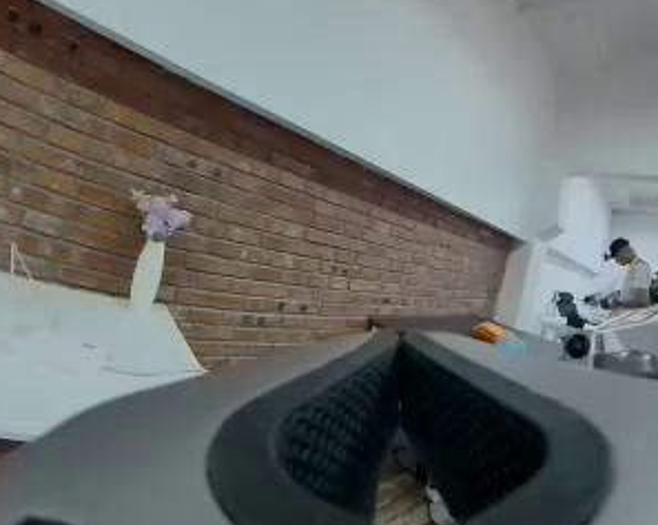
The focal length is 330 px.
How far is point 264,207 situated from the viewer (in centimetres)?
121.9

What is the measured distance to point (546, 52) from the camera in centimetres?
214.1

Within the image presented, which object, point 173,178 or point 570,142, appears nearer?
point 173,178

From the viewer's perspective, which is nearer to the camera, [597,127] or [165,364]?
[165,364]

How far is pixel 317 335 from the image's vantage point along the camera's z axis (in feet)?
5.015

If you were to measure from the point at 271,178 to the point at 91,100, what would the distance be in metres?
0.629

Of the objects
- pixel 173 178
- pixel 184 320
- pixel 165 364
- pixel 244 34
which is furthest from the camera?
pixel 184 320

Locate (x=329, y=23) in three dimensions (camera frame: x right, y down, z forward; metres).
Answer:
(-0.032, -0.828, 0.983)

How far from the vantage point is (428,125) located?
143.1 centimetres

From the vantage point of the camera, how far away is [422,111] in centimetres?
137.9

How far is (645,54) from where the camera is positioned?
1.657 m

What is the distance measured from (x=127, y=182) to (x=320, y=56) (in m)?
0.739

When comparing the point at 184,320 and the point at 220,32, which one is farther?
the point at 184,320

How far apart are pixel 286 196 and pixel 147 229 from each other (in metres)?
0.526

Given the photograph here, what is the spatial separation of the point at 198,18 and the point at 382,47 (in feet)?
2.409

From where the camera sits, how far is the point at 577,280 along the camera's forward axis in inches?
179.80

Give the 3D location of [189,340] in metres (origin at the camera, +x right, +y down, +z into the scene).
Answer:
(-0.477, 0.276, 1.184)

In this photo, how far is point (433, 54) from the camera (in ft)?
4.339

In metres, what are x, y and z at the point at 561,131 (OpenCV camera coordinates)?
(2.050, -1.072, 2.336)

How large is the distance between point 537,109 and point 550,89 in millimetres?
442

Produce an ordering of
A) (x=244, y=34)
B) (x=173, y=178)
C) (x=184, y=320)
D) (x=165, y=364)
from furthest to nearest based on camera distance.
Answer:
(x=184, y=320), (x=173, y=178), (x=244, y=34), (x=165, y=364)

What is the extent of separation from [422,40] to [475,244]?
146.4 centimetres

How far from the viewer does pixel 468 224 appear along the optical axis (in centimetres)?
211.0
